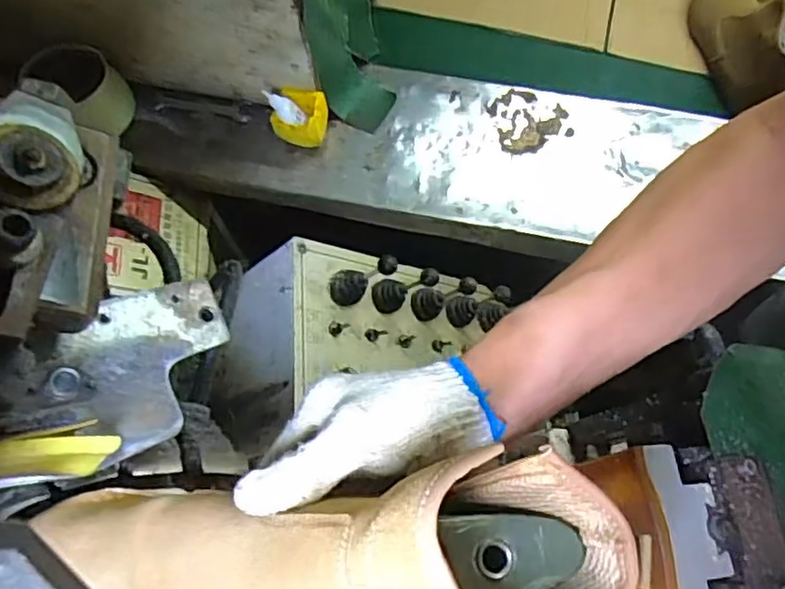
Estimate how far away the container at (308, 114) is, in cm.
85.9
